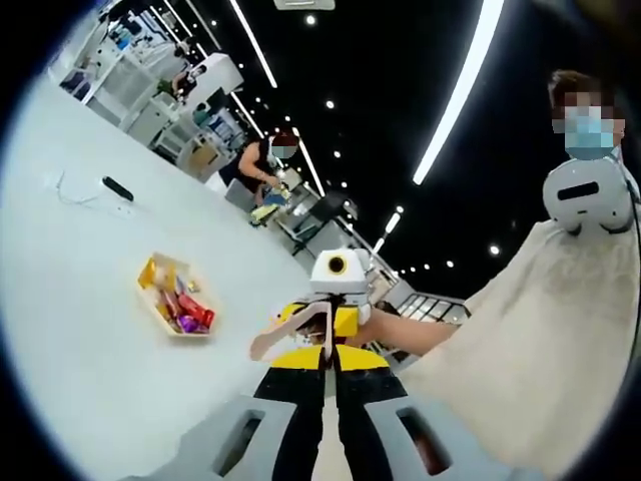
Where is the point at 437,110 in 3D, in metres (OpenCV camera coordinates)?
(1.332, -1.618, 1.905)

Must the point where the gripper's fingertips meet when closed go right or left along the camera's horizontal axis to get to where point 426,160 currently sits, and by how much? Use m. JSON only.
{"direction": "right", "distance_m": 1.154}

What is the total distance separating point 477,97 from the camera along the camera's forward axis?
128.2 centimetres

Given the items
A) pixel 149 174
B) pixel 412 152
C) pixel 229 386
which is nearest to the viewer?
pixel 229 386

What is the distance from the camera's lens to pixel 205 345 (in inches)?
13.02

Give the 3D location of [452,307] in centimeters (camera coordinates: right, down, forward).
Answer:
(297.5, 142.7, 422.9)

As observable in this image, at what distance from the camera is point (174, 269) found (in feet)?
1.167

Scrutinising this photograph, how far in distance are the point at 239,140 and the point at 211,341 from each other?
5.296 meters

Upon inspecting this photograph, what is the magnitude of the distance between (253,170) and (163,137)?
1773mm

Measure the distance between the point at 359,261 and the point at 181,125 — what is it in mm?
3060

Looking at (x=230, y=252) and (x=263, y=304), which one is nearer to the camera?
(x=263, y=304)

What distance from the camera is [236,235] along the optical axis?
1026 millimetres

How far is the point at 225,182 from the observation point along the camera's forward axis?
1.489 meters

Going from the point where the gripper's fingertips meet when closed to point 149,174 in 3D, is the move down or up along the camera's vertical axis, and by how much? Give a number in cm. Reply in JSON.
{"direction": "up", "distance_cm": 31.9}

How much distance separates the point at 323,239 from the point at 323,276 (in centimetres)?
552.3

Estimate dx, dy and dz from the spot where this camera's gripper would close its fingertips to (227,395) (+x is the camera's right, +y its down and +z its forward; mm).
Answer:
(-165, 205, 147)

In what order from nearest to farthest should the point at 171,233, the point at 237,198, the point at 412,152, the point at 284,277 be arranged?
the point at 171,233
the point at 284,277
the point at 237,198
the point at 412,152

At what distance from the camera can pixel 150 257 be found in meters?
0.310

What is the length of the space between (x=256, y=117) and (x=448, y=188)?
4762 millimetres

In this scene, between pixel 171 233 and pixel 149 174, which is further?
pixel 149 174

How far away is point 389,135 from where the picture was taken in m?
2.985

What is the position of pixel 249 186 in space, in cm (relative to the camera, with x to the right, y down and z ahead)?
(-62.6, -49.1, 163.8)

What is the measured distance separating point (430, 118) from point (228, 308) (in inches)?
112.63

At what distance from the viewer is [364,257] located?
0.278 m

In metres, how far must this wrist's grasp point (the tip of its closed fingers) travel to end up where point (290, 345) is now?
0.578

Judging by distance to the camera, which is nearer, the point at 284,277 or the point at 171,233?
the point at 171,233

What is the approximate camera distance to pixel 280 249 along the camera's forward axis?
1.812 meters
